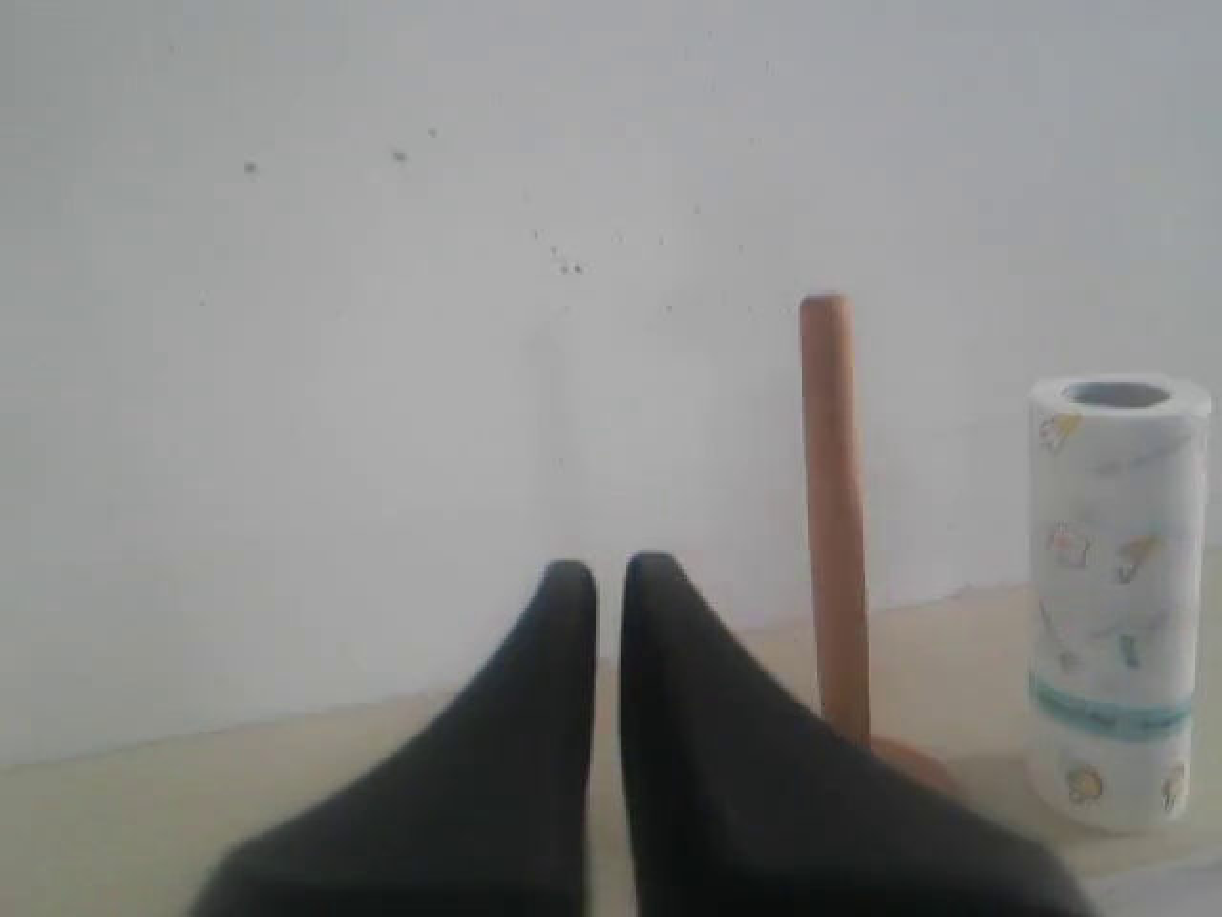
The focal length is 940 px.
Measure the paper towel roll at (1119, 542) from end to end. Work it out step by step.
Actual span ≈ 24.9 cm
Edge pixels: (1116, 830), (1121, 377)
Apparent span = √((1121 - 1116)² + (830 - 377)²) = 453 px
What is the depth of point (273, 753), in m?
0.696
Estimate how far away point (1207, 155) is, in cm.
69.1
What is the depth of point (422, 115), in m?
0.612
